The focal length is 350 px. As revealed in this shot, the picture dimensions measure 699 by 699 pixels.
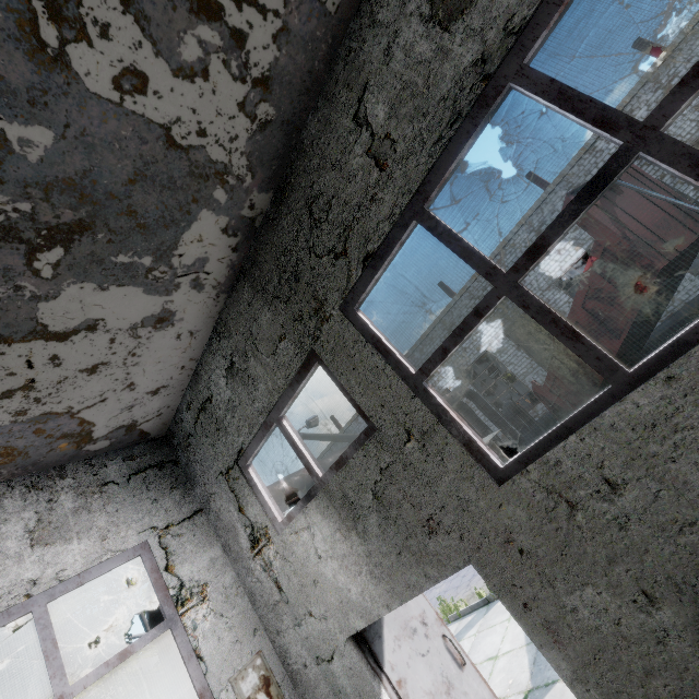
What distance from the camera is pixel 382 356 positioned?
3883 mm

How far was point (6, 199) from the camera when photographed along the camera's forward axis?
299 centimetres

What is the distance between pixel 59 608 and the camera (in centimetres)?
842

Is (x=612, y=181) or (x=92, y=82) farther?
(x=92, y=82)

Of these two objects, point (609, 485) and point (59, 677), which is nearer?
point (609, 485)

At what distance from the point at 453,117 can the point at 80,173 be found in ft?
11.2

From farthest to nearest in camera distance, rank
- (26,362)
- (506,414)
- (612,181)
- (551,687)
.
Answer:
1. (506,414)
2. (551,687)
3. (26,362)
4. (612,181)

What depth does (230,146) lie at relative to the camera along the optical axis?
151 inches

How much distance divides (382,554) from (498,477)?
1785 millimetres

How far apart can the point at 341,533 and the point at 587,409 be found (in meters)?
3.22

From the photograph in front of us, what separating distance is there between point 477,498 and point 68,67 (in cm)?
496

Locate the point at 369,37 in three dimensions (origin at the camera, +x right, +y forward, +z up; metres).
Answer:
(0.21, 3.57, 3.18)

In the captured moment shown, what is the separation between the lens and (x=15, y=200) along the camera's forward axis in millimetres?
3031

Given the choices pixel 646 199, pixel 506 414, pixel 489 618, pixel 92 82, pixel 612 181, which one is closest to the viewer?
pixel 612 181

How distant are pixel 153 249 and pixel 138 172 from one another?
0.92 m

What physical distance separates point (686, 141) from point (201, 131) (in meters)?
26.4

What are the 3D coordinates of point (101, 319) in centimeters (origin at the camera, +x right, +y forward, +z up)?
(-311, 438, 38)

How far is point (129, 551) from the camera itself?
5578 millimetres

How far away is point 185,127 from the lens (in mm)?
3430

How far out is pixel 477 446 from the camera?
3336 millimetres

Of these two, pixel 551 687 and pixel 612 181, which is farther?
pixel 551 687

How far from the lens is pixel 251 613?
5.81 m

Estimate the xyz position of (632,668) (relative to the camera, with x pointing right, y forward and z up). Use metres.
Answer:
(2.21, 2.72, -2.49)
